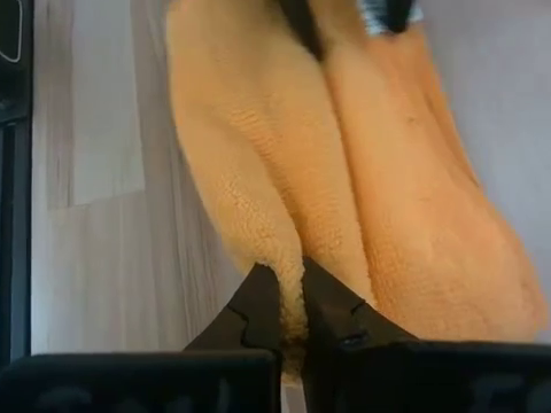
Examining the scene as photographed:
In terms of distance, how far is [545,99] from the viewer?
0.15m

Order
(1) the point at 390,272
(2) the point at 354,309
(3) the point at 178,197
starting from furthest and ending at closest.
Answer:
(3) the point at 178,197 > (1) the point at 390,272 > (2) the point at 354,309

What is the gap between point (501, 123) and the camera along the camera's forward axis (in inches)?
5.82

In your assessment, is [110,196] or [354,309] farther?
[110,196]

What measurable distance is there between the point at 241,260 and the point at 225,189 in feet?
0.07

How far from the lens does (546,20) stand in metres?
0.16

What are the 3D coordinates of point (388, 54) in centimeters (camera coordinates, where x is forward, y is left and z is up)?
(14.8, -4.3, 5.8)

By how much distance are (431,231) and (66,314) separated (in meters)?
0.14

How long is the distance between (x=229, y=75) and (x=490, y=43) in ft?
0.35

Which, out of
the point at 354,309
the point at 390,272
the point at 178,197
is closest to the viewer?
the point at 354,309

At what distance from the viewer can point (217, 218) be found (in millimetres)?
113

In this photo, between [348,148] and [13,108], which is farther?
[13,108]

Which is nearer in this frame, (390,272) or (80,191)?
(390,272)

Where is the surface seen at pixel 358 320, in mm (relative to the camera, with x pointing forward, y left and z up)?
(70, -15, -21)

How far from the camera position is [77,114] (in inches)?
6.56

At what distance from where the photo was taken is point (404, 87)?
0.471 feet

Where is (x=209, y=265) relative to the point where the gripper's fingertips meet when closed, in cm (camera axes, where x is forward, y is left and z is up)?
(3.3, 2.6, -0.4)

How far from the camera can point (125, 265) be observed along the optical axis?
14.5cm

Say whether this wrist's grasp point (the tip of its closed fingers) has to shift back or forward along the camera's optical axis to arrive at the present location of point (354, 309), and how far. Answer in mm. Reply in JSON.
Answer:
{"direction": "back", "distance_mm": 35}

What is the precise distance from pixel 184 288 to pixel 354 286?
0.214 feet

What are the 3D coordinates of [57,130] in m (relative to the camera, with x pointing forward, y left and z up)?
(0.165, 0.101, 0.036)

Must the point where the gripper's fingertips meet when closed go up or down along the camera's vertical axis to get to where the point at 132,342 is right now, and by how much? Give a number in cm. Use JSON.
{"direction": "down", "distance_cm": 3.3}

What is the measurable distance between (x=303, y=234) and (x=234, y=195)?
0.02 meters

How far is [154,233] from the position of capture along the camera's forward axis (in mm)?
148

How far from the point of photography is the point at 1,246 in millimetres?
153

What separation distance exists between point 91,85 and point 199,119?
0.08 meters

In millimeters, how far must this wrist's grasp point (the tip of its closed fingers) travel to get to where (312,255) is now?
12
